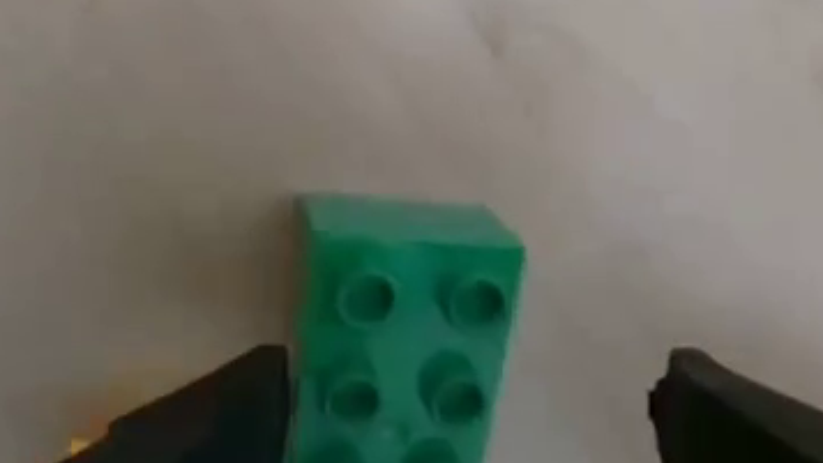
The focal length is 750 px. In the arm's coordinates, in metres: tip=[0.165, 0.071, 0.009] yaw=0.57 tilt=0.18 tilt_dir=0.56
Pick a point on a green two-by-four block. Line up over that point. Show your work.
Green two-by-four block: pixel (399, 427)
Spot straight below the gripper: (477, 370)
Offset right in the picture ≈ -0.013 m
Offset up in the picture ≈ -0.007 m
Picture right, in the arm's axes = (cos(yaw), sin(yaw)) = (cos(0.57), sin(0.57)) = (0.842, 0.540)
Picture up, in the arm's axes = (-sin(yaw), cos(yaw)) = (-0.540, 0.842)
Move = offset right × picture right + offset up × picture up = -0.013 × (0.842, 0.540) + (-0.007) × (-0.540, 0.842) = (-0.007, -0.013) m
New position = tip + move = (0.165, 0.071) + (-0.007, -0.013) = (0.158, 0.058) m
Length of the move = √((-0.007)² + (-0.013)²) = 0.015 m
Lined up before moving (within 0.02 m)? 0.015 < 0.02, so yes
